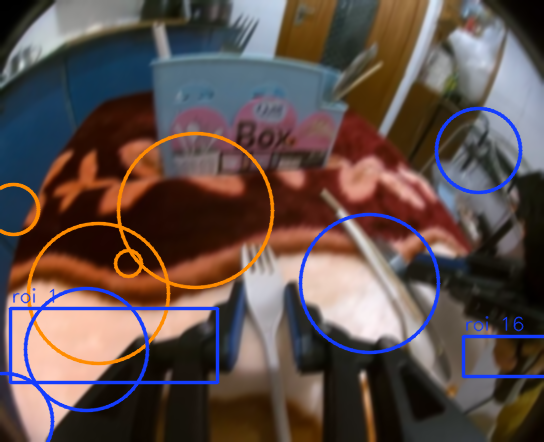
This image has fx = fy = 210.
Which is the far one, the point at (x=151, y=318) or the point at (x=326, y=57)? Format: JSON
{"value": "point at (x=326, y=57)"}
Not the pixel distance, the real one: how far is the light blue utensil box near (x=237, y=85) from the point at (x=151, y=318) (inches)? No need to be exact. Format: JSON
{"value_in": 7}
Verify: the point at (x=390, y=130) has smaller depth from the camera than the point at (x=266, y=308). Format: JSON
{"value": false}
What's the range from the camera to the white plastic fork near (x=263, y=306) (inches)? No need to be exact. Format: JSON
{"value_in": 5}
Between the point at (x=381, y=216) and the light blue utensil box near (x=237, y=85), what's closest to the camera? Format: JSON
{"value": "light blue utensil box near (x=237, y=85)"}
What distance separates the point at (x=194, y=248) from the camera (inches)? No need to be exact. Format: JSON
{"value_in": 5}
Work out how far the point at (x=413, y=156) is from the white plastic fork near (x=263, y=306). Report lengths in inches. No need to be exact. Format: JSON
{"value_in": 26}
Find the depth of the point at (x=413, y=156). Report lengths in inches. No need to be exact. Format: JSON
{"value_in": 20}
